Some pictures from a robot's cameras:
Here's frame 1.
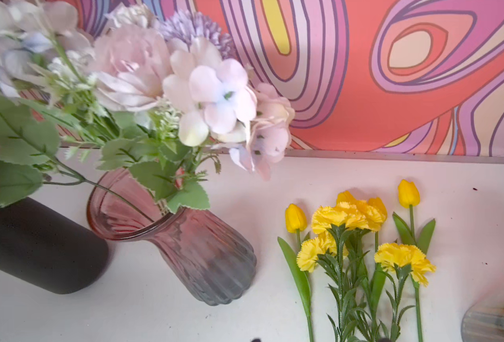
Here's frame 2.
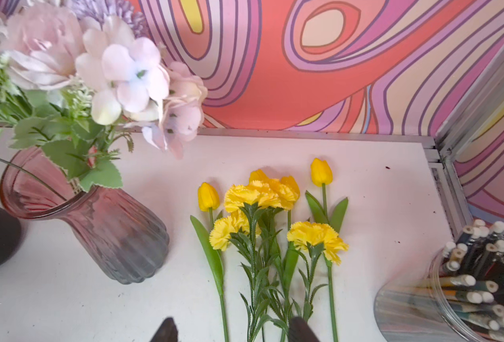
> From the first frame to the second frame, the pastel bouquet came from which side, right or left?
Right.
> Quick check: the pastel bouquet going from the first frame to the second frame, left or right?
Left.
